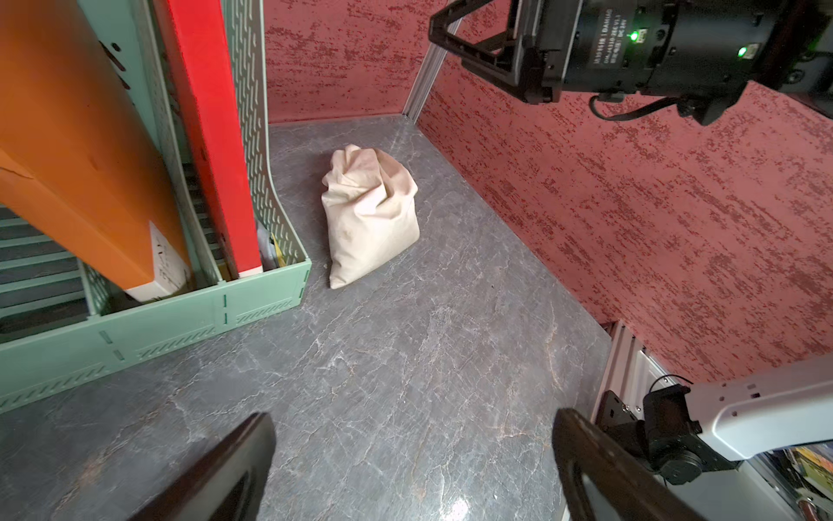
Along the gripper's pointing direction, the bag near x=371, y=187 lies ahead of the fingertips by 33.6 cm.
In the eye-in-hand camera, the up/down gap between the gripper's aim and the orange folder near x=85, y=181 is 4.7 cm up.
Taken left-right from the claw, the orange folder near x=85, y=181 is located 19.9 cm left.
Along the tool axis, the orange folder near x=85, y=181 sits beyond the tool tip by 11.6 cm.
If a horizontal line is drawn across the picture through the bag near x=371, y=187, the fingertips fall below it.
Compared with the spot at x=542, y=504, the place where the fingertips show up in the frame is higher.
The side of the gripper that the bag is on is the left.
